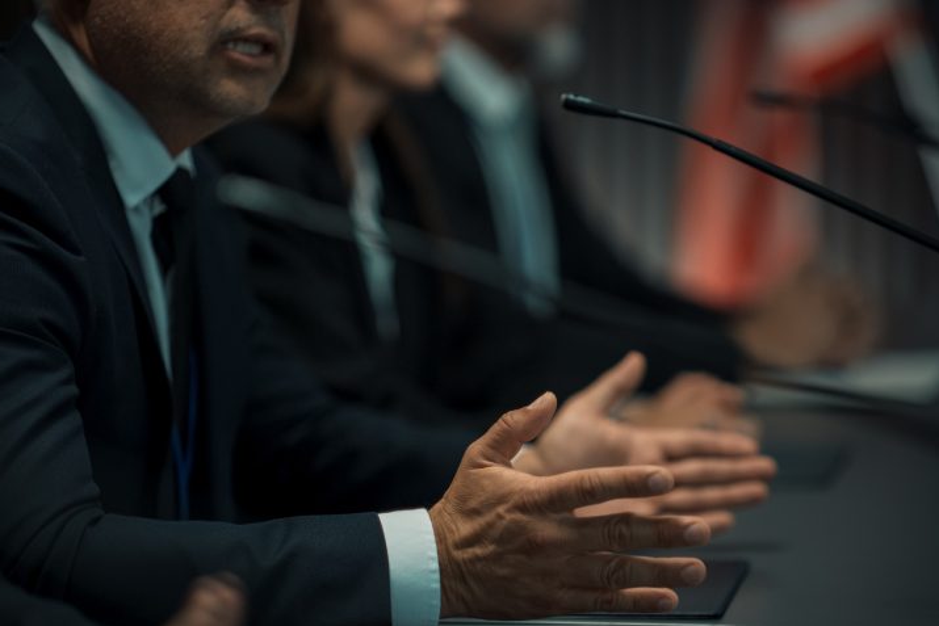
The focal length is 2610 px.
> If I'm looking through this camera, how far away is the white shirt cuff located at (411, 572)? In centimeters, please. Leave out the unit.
176
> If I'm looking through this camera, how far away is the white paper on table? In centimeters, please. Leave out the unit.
294
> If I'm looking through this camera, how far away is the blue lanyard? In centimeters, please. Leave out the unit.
203
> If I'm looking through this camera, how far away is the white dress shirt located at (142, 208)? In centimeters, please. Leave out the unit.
201
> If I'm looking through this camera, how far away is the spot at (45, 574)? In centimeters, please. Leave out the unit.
171
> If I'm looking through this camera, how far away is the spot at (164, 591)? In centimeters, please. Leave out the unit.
172
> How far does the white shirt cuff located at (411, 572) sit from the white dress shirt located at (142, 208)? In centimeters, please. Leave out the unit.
42
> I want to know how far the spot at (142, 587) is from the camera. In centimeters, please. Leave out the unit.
172
